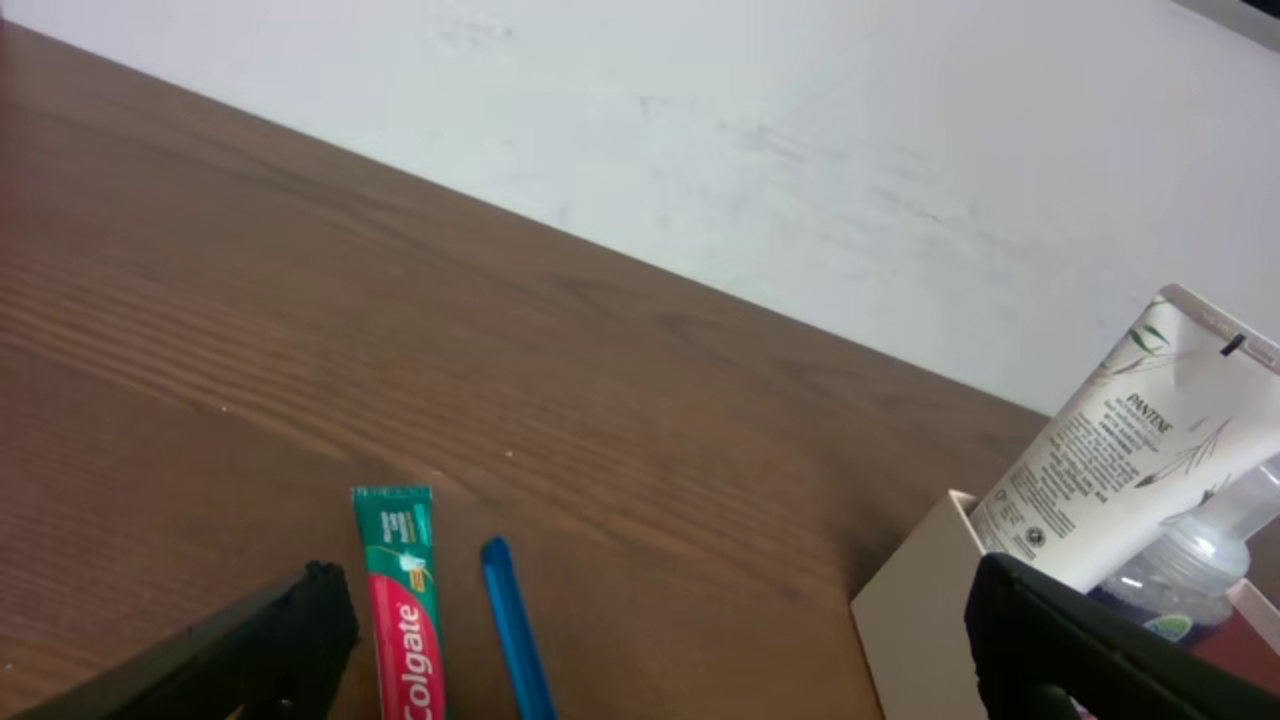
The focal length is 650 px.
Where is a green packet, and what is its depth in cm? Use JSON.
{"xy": [393, 509], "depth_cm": 28.3}
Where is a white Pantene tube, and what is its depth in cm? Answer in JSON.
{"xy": [1167, 427], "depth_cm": 24.2}
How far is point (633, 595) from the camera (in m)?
0.31
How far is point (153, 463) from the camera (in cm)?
27.1
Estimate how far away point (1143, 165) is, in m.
0.55
